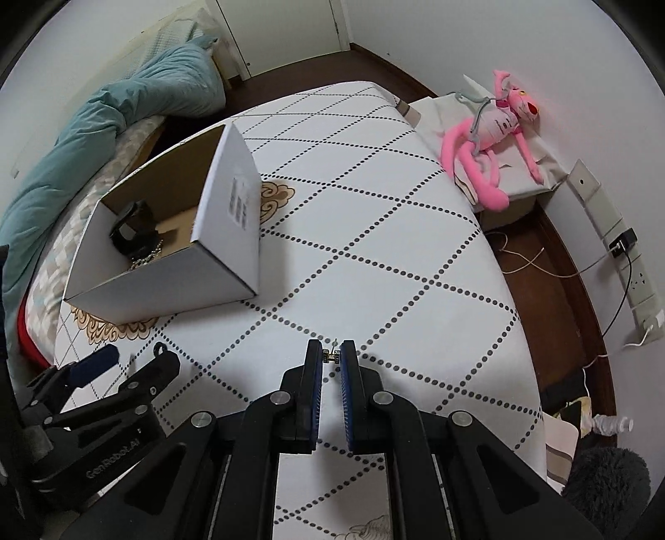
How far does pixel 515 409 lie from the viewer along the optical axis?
0.358ft

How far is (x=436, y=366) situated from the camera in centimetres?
13.3

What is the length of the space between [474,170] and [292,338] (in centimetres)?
52.1

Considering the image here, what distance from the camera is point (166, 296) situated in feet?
0.50

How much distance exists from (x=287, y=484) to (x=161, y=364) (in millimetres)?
105

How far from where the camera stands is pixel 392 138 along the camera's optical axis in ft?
0.71

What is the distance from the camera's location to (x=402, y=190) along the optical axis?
18.7 centimetres

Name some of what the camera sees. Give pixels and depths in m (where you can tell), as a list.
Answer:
- box (175, 265): 0.121 m
- small gold earring (331, 354)
- pink plush toy (491, 124): 0.456 m

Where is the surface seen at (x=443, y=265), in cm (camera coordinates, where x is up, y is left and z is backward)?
(1.1, -7.4, -15.6)

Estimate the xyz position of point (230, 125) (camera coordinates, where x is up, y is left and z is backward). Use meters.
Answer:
(0.119, 0.076, -0.158)

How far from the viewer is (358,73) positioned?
1219 millimetres

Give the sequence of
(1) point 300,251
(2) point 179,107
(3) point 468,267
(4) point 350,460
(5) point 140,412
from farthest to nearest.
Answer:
(2) point 179,107 > (1) point 300,251 > (3) point 468,267 > (4) point 350,460 > (5) point 140,412

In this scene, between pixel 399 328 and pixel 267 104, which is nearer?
pixel 399 328

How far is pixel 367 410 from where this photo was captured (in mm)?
72

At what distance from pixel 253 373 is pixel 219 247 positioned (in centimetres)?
8.2

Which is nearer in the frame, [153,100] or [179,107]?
[153,100]

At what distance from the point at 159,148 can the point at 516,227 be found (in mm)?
1329

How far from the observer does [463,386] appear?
12.4cm
